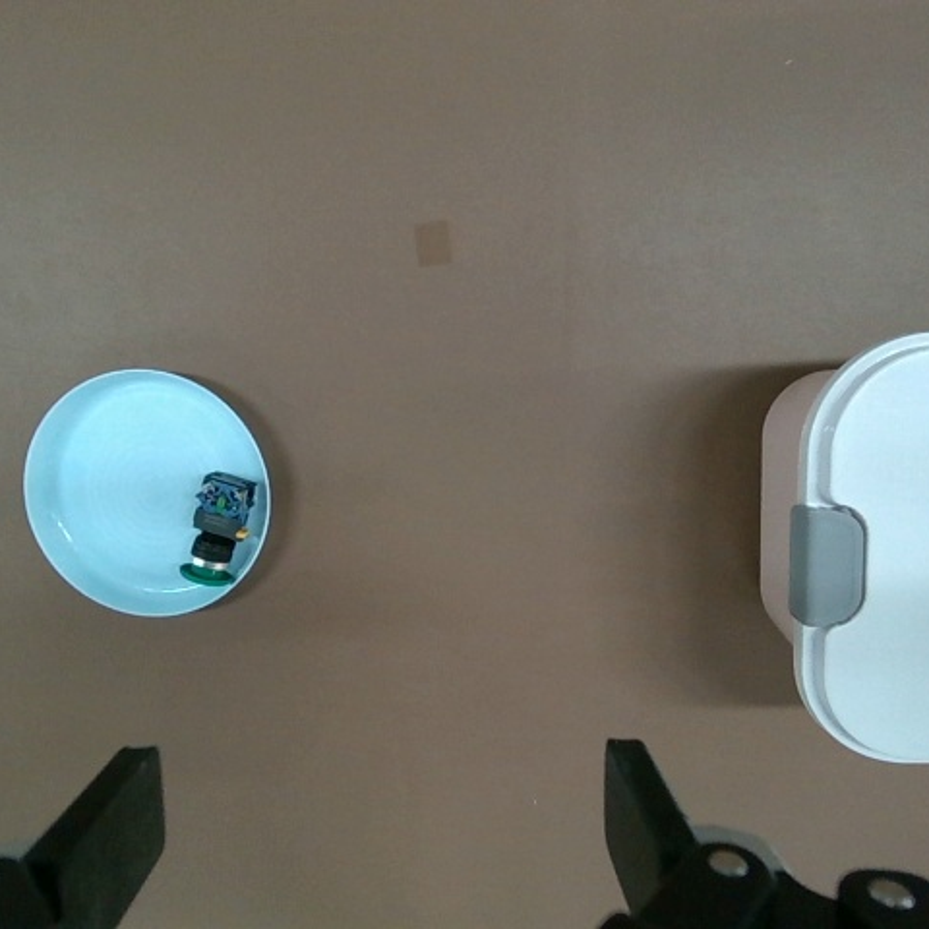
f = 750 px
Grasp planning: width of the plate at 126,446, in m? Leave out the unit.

0.185

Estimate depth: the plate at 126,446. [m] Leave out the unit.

0.562

